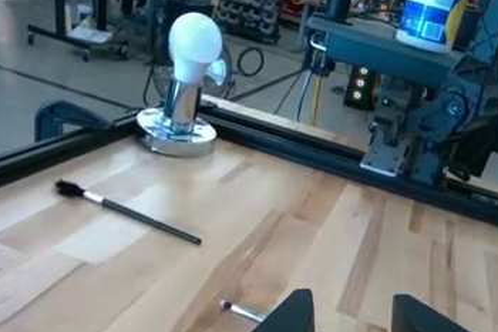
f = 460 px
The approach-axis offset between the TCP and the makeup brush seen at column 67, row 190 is 12.2 inches.
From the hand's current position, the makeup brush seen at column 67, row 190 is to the left.
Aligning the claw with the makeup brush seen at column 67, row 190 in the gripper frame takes 9.4 inches to the left and 2.0 inches down.
